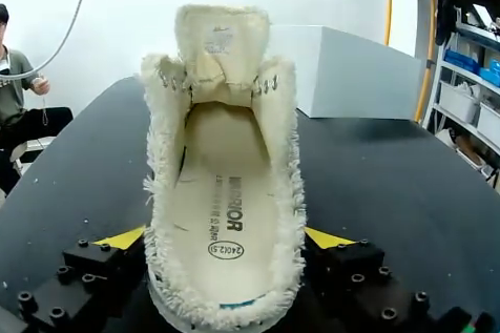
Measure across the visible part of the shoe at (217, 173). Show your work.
True size ≈ 6.7 cm
Edges: (153, 175), (299, 172)
Size in pixels = √((299 − 153)² + (175 − 172)²) = 146 px
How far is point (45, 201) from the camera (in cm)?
14.4
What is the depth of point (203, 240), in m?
0.108
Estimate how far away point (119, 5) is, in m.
1.055
